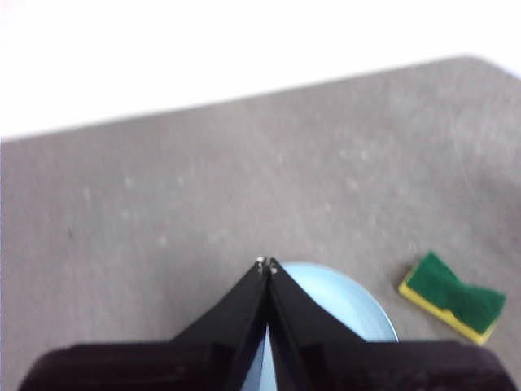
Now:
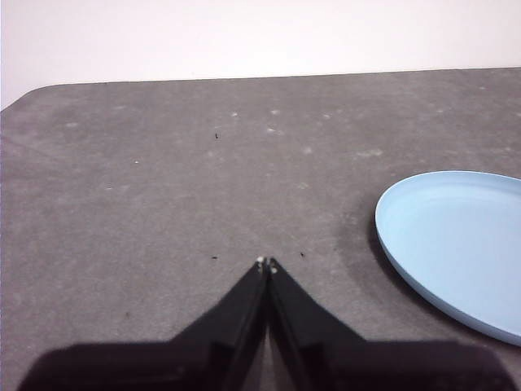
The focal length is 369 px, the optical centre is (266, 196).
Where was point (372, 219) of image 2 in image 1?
hidden
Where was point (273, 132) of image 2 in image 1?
[129, 217]
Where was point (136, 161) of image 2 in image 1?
out of view
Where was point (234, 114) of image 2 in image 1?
[88, 193]
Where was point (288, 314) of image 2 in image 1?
on the gripper
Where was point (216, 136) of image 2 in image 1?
[70, 234]
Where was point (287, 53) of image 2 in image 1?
[136, 98]
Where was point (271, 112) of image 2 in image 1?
[126, 184]
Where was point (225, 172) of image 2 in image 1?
[83, 290]
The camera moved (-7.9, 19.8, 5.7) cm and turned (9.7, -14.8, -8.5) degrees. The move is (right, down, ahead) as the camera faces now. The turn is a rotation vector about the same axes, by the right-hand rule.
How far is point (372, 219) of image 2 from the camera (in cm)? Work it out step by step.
In image 1: hidden, so can't triangulate
Depth by eye ≈ 35.1 cm
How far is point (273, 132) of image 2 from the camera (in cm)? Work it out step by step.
In image 1: (129, 217)
Lens distortion: small
Corrected for the turn = (129, 217) rotated by (-9.7, 14.8, 8.5) degrees = (222, 265)
Disparity in y = 265 - 132 = 133 px
Pixels from centre = 265 - 196 = 69 px
Depth = (focal length × move down - pixels from centre × move ahead) / disparity = (369 × 19.8 - 69 × 5.7) / 133 = (7306.2 - 393.3) / 133 = 6912.9 / 133 = 52.0 cm
